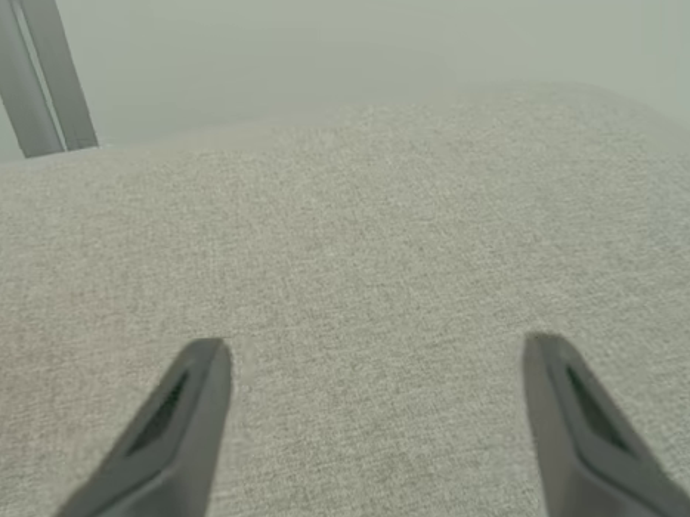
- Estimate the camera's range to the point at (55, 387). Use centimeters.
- roughly 25.6 cm
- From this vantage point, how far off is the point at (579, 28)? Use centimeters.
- roughly 79.1 cm
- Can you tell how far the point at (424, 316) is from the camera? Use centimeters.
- roughly 28.0 cm
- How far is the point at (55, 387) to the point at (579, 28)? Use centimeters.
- roughly 70.6 cm
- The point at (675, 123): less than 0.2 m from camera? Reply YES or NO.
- NO
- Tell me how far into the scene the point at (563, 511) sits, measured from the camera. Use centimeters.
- roughly 8.4 cm
